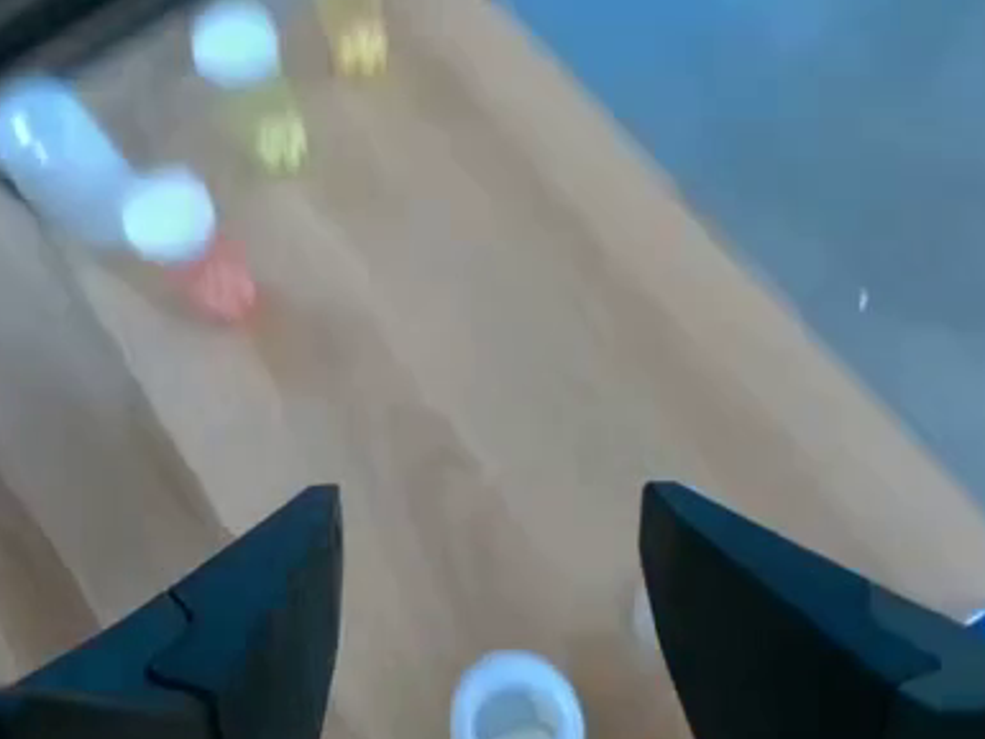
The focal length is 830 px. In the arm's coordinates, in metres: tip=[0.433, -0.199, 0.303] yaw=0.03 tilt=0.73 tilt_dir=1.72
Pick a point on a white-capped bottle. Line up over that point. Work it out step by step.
White-capped bottle: at (236, 62)
Going straight down, the gripper lands at: (514, 613)
Error right in the image ≈ -0.079 m
Error up in the image ≈ 0.157 m
Image right, in the arm's axes = (cos(yaw), sin(yaw)) = (cos(0.03), sin(0.03)) = (1.000, 0.030)
Image up, in the arm's axes = (-sin(yaw), cos(yaw)) = (-0.030, 1.000)
Move = error right · image right + error up · image up = -0.079 · (1.000, 0.030) + 0.157 · (-0.030, 1.000) = (-0.084, 0.155) m
Target = tip + move = (0.433, -0.199) + (-0.084, 0.155) = (0.349, -0.044) m
Distance to move = √((-0.084)² + 0.155²) = 0.176 m
Lined up before moving (within 0.02 m)? 0.176 ≥ 0.02, so no
